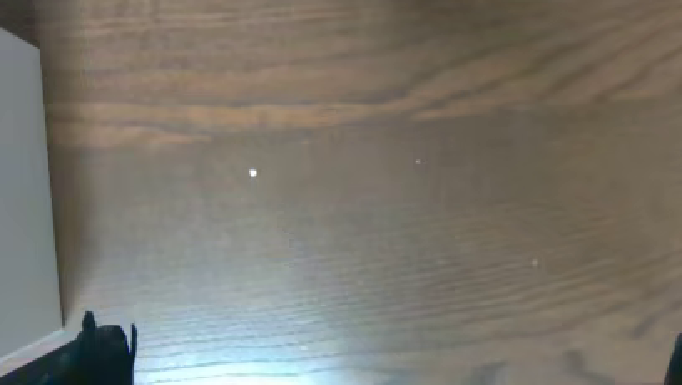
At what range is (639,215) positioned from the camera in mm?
390

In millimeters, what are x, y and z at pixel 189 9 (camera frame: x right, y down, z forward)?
(-104, -127, 384)

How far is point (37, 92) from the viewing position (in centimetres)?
37.3

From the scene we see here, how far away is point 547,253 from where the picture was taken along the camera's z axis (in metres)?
0.388

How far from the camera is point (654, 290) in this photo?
0.390 m

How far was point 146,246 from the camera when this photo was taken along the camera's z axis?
381 mm

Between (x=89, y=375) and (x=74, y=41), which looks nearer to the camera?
(x=89, y=375)

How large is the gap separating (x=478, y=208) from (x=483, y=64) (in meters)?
0.106

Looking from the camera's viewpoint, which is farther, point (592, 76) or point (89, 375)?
point (592, 76)

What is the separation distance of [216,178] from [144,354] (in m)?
0.126

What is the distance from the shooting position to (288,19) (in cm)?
38.6

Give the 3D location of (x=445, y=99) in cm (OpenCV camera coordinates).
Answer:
(7.7, -6.8, 38.8)

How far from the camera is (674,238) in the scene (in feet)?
1.282

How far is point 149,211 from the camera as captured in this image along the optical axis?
381 millimetres

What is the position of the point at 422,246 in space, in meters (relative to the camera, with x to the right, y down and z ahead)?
(0.059, 0.039, 0.386)

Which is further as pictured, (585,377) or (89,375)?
(585,377)

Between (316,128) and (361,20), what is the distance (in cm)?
8.4

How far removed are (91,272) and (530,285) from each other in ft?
0.998

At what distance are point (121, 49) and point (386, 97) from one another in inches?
7.28

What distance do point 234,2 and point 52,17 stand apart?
0.121m

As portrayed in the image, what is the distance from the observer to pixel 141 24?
1.258ft
